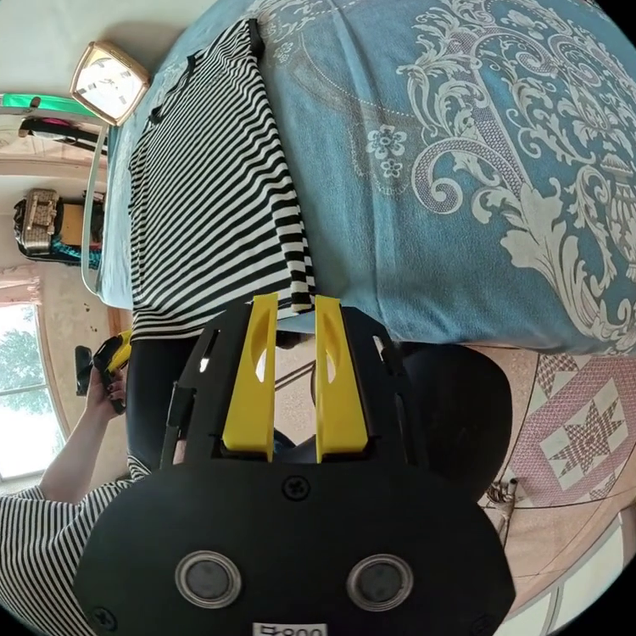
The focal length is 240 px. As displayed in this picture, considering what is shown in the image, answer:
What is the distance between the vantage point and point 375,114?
0.535ft

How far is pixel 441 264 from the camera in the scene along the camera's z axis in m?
0.155

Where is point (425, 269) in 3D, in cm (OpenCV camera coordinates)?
(7.8, -3.4, 16.1)

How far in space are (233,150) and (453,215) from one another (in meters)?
0.281

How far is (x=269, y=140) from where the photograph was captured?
0.221 m

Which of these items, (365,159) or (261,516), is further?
(365,159)

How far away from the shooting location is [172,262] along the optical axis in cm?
35.9

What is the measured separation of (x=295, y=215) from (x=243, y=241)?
0.085m

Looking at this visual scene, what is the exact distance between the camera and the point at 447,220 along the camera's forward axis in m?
0.150

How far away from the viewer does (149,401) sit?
0.340 metres

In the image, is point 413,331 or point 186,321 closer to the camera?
point 413,331

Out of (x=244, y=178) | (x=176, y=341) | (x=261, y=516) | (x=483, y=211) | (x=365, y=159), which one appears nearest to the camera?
(x=261, y=516)

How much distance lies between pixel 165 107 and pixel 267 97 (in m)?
0.421

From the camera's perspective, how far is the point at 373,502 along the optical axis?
45 millimetres

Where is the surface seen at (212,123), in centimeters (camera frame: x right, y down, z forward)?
(-16.5, -31.7, 28.0)

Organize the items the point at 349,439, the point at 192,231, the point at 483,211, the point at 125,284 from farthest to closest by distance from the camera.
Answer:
the point at 125,284
the point at 192,231
the point at 483,211
the point at 349,439

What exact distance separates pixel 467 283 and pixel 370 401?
4.92 inches

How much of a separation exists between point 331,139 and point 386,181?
0.251 ft

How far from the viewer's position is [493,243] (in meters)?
0.135

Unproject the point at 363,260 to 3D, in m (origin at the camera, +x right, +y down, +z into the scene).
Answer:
(0.037, -0.045, 0.185)

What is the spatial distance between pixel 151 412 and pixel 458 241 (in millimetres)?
484

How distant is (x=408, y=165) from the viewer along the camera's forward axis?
0.523ft

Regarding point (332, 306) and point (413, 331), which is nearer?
point (332, 306)
